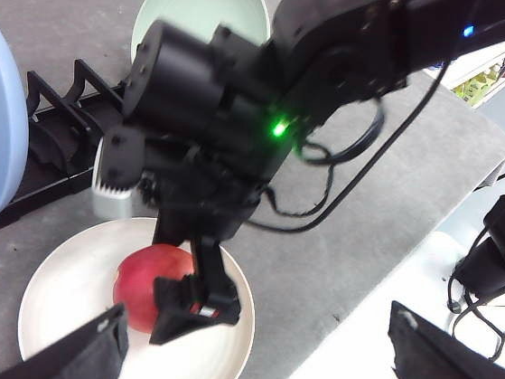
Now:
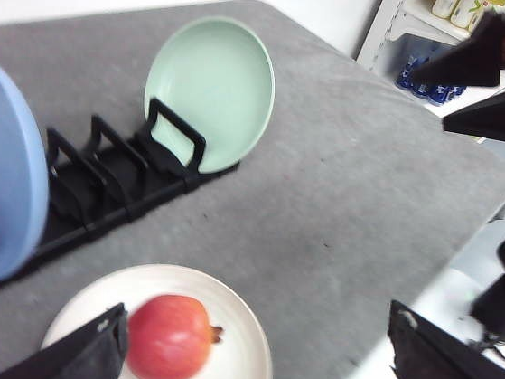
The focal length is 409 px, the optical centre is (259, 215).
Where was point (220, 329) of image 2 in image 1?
hidden
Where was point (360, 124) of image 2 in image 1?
hidden
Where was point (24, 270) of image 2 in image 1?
[4, 219]
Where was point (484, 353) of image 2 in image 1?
[465, 313]
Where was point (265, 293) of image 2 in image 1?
[252, 249]
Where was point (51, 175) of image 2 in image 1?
[31, 124]
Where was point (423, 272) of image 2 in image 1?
[410, 234]
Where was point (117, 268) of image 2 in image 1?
[102, 219]
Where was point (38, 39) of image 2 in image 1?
out of view
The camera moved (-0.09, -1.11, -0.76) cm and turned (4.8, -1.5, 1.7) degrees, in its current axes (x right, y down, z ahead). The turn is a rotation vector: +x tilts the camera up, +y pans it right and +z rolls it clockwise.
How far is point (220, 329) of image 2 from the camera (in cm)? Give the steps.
Match in image 1: hidden, so can't triangulate
Estimated depth: about 43.2 cm
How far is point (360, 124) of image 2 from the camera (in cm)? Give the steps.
Match in image 1: hidden, so can't triangulate
Estimated depth: about 80.1 cm
